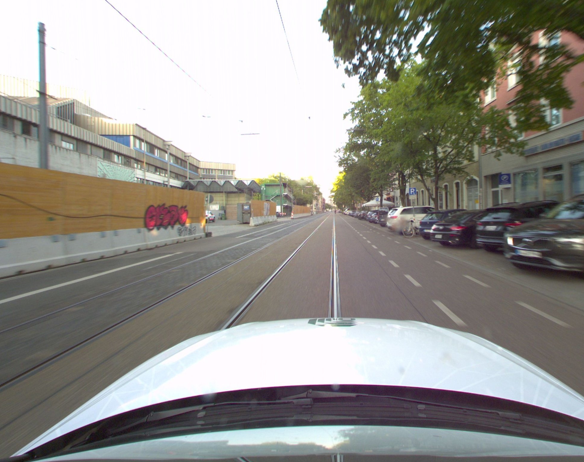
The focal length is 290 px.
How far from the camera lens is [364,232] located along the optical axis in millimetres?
19794

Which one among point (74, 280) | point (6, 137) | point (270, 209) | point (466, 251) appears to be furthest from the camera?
point (270, 209)

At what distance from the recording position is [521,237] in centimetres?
587

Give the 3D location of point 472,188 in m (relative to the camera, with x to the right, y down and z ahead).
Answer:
(13.87, -3.19, 20.41)

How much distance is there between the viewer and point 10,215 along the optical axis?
897 cm

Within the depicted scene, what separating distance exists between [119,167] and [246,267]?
45.4 m

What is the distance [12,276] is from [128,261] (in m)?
2.72

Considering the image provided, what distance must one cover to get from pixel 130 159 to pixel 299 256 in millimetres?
48540

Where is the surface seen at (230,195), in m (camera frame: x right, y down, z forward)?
(-15.12, -9.07, 76.57)

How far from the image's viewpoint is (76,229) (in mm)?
11016

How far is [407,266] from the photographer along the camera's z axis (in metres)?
7.53

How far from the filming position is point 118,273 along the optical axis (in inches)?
331

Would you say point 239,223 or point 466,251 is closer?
point 466,251

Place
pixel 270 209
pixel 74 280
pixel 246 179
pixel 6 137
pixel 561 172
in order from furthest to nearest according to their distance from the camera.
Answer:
pixel 246 179 > pixel 270 209 > pixel 6 137 > pixel 561 172 > pixel 74 280

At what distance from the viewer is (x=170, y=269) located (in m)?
8.66

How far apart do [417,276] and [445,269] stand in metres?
1.21

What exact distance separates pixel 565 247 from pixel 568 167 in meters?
9.88

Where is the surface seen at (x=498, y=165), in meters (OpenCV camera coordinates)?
(13.10, -4.03, 16.56)

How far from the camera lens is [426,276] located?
6410 millimetres

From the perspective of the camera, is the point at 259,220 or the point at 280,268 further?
the point at 259,220

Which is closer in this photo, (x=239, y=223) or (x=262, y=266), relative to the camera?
(x=262, y=266)

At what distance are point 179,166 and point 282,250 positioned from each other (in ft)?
215

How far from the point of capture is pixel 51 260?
9.99 m
